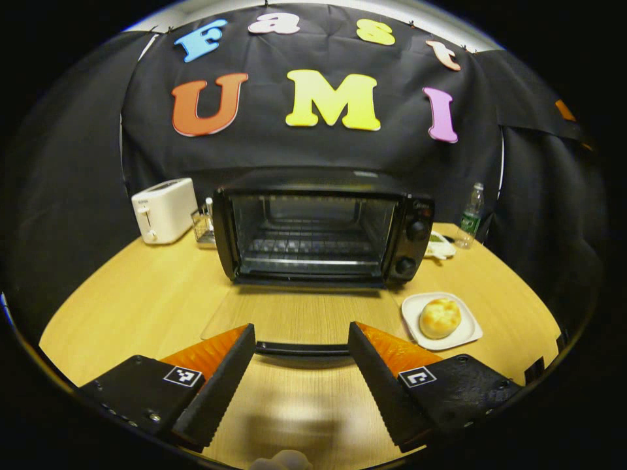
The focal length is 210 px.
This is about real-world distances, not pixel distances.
The Euclidean distance from the spot at <272, 219> to the spot at <390, 305> measures 33.0 centimetres.
The camera is separated from the spot at <204, 215> by 43.7 centimetres.
As for the spot at <272, 219> and the spot at <270, 194>, the farther away is the spot at <272, 219>.
Of the spot at <317, 328> and the spot at <463, 262>, nearest the camera position is the spot at <317, 328>.
Looking through the camera, the spot at <335, 223> is about 47.7 centimetres away.
From where the picture was taken, the spot at <390, 305> is about 30.2 centimetres away.
Straight-line distance, the spot at <270, 194> to the spot at <335, 223>: 24.2 centimetres.
